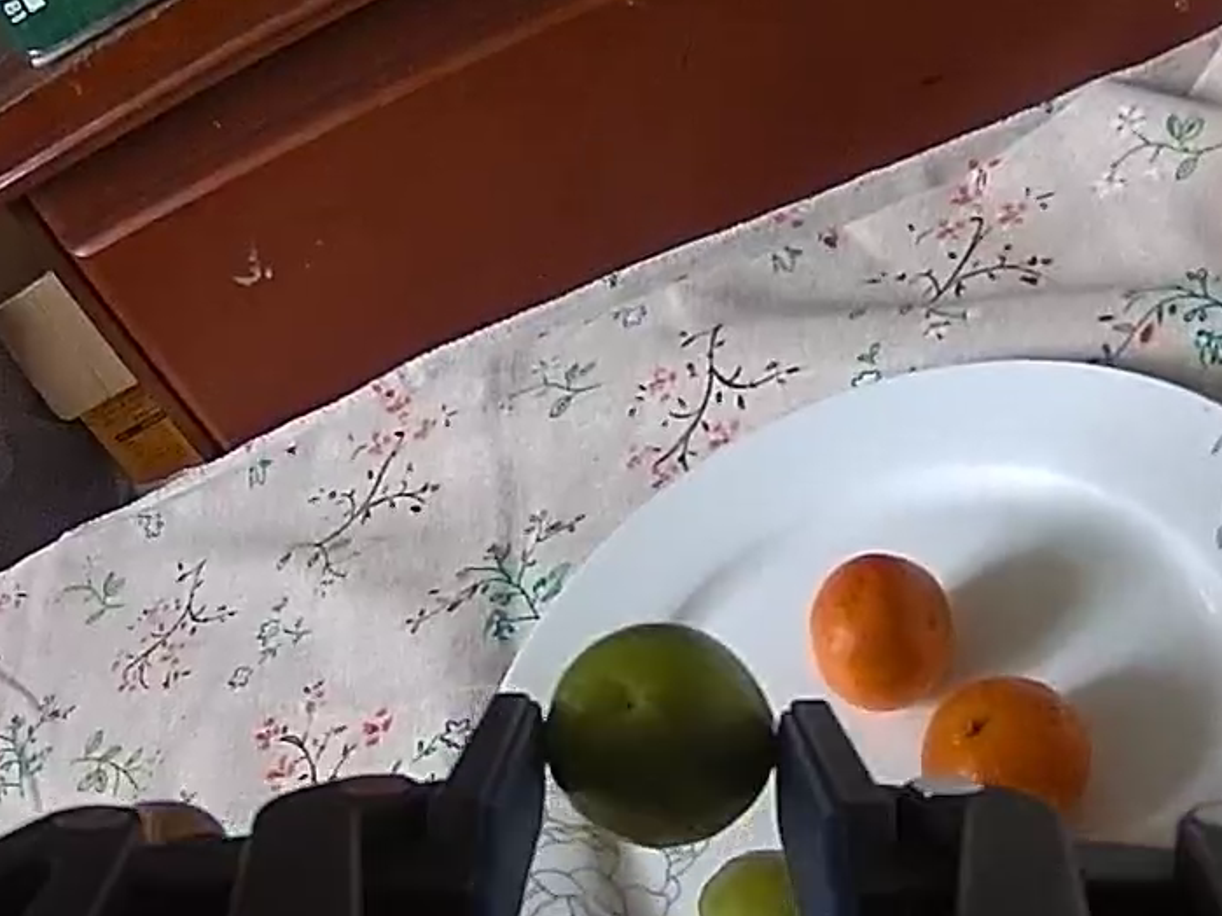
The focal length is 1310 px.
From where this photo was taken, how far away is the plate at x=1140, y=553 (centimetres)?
27.4 centimetres from the camera.
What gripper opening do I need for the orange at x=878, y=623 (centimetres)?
I'd put it at 3.0 centimetres.
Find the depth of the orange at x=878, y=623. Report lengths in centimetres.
The depth is 26.1 centimetres.
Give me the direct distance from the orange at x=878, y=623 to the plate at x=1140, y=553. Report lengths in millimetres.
About 65 millimetres apart.
